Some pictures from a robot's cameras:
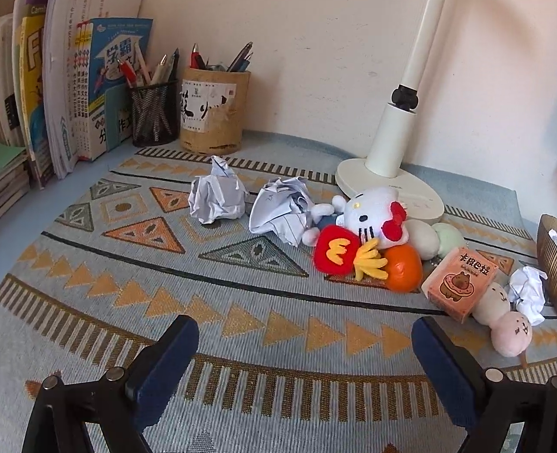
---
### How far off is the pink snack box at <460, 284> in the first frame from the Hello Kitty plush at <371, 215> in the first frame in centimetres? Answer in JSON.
{"estimate_cm": 9.3}

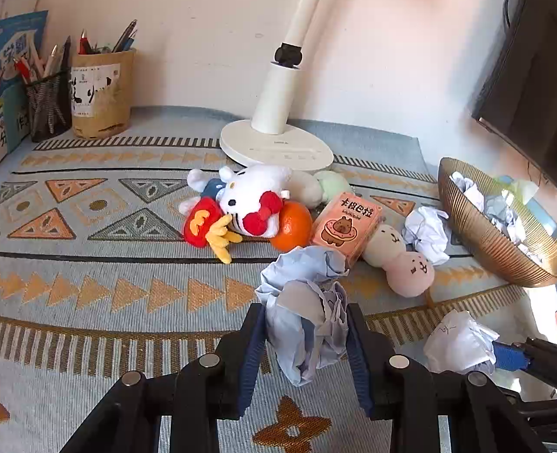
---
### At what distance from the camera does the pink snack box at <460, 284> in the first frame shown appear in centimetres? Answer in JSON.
{"estimate_cm": 17.2}

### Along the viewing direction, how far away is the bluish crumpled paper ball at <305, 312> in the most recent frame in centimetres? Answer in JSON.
{"estimate_cm": 10.2}

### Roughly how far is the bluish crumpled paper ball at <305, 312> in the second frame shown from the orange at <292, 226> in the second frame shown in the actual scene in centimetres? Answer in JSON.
{"estimate_cm": 10.2}

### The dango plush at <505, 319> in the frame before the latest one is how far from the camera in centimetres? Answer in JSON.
{"estimate_cm": 14.9}

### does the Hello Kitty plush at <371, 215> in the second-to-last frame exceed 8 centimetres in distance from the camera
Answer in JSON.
{"estimate": true}

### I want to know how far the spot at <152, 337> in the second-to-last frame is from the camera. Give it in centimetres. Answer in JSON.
{"estimate_cm": 14.1}

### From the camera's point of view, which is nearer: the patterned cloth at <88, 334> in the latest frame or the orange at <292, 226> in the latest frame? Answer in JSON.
{"estimate": "patterned cloth"}

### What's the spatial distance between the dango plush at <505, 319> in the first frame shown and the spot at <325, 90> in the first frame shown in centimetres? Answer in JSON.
{"estimate_cm": 37.8}

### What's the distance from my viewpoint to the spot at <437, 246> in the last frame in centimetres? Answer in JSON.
{"estimate_cm": 24.0}

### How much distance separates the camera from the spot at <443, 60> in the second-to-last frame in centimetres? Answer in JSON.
{"estimate_cm": 29.9}

